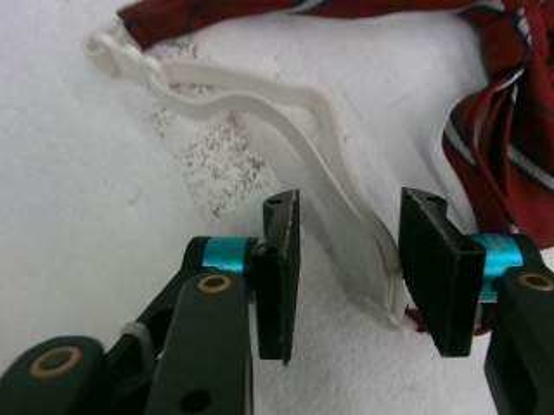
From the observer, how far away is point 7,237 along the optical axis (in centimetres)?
10.7

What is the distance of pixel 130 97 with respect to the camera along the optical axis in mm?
112

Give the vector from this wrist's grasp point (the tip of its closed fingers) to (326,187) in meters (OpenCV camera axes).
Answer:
(-0.004, -0.012, 0.001)

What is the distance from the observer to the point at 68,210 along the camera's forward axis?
0.357 ft

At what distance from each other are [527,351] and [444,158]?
78 millimetres

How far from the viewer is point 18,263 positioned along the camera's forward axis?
107mm

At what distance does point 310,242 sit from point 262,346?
45mm

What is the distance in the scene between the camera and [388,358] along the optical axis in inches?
4.46

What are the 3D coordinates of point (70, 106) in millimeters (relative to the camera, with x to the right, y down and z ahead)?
(-58, -28, 110)

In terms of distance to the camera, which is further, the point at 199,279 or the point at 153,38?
the point at 153,38

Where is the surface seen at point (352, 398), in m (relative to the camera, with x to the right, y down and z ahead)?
(0.023, 0.058, 0.112)

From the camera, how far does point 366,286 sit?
11.4cm

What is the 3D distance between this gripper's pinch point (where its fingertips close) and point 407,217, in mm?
27

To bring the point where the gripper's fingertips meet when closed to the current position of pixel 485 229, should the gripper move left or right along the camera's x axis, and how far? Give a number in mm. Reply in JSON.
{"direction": "right", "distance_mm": 45}

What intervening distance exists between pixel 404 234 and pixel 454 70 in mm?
67

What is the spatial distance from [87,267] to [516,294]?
0.342ft

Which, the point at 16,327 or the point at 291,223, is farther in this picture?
the point at 16,327

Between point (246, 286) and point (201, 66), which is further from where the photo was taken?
point (201, 66)

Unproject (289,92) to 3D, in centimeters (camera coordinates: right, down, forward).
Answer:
(0.4, -3.3, 10.8)

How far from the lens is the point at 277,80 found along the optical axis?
10.6 cm

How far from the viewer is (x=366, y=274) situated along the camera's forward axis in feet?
0.37

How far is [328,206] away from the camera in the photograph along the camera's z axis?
0.11 metres

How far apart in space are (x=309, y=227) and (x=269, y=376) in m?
0.04

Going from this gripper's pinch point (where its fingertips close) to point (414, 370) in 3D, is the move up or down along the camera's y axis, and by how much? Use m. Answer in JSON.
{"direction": "down", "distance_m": 0.045}

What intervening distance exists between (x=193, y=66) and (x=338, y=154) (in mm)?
47
